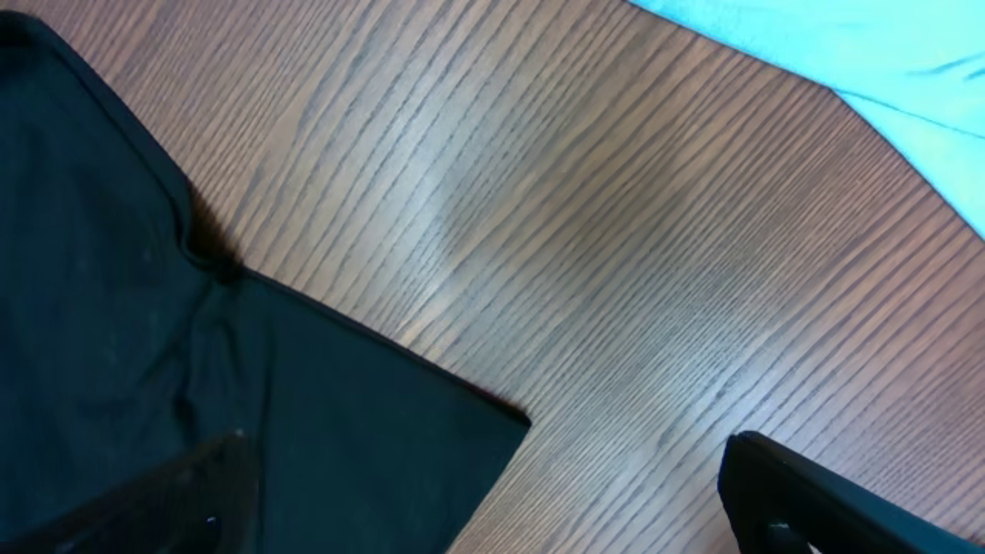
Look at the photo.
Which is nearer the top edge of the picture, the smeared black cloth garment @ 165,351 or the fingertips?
the smeared black cloth garment @ 165,351
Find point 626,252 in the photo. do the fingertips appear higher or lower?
lower
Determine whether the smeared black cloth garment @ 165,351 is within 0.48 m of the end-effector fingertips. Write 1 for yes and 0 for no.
1
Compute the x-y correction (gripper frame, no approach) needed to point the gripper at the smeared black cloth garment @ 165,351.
0.202 m to the left / 0.100 m down
